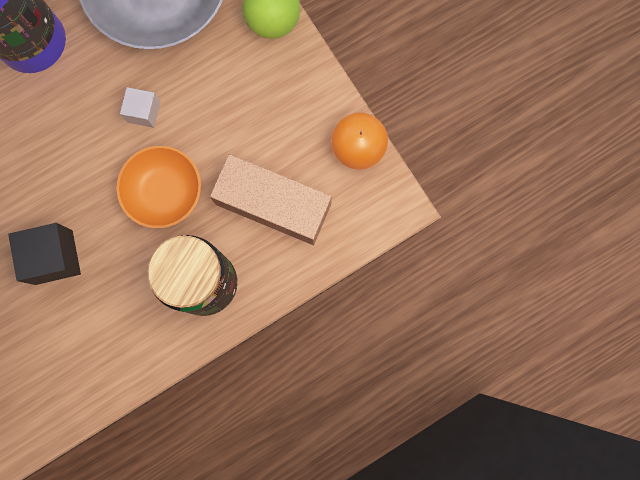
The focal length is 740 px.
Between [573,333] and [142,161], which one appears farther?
[573,333]

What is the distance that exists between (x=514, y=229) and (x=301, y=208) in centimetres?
79.1

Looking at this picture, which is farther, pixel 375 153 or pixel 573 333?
pixel 573 333

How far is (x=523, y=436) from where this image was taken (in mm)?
991

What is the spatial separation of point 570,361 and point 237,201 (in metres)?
0.915

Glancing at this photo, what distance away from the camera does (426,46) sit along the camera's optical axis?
62.13 inches

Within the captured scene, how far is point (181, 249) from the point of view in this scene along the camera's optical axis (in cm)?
75.4

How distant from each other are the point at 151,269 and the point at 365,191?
0.952 feet

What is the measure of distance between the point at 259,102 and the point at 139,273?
0.847ft

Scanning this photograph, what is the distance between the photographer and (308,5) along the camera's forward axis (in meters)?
1.592

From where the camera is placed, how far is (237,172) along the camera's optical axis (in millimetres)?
858

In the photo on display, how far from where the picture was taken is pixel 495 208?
1.527m

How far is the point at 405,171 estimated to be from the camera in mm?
911

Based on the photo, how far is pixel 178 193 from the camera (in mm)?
904

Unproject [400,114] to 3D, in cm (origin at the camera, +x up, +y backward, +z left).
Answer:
(26.5, -155.7, -17.0)

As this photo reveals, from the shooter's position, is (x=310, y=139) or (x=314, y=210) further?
(x=310, y=139)

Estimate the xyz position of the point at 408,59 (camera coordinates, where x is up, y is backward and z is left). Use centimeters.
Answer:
(38.5, -157.4, -18.9)
